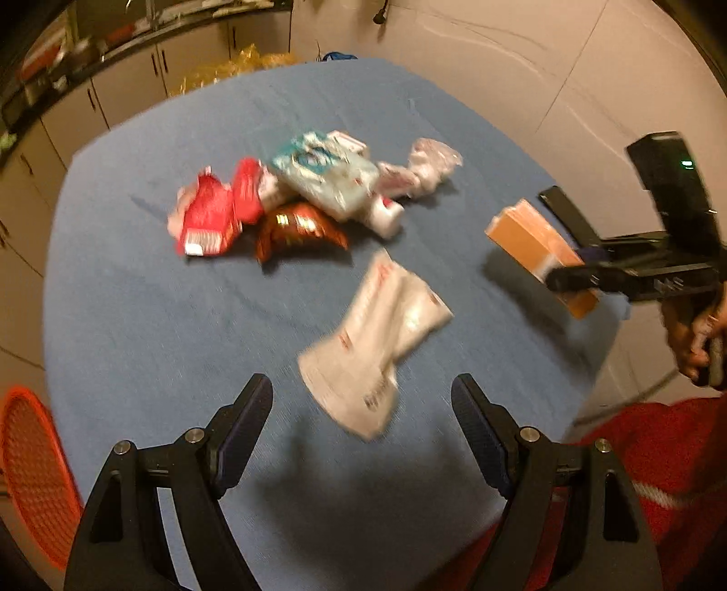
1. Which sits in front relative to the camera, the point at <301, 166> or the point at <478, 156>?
The point at <301, 166>.
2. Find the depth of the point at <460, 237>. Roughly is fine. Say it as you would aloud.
Two hundred forty-three millimetres.
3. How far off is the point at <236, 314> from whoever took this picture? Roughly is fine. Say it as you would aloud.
One hundred eighty-one millimetres.
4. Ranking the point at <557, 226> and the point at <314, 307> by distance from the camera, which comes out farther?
The point at <557, 226>.
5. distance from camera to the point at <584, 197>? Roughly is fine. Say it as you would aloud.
Three hundred eighty-four millimetres.
